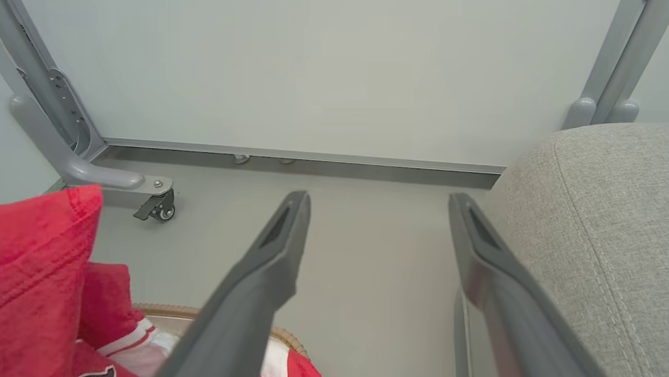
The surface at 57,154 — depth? 0.66 m.
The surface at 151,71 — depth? 0.65 m.
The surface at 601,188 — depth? 0.24 m.
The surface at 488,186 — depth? 0.71 m.
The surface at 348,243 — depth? 0.64 m.
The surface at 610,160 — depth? 0.26 m.
